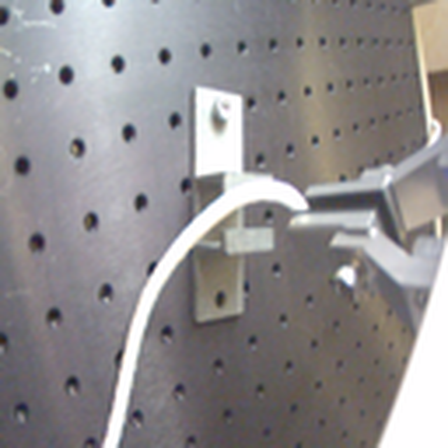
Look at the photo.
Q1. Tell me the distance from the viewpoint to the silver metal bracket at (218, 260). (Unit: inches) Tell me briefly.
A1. Maybe 7.2 in.

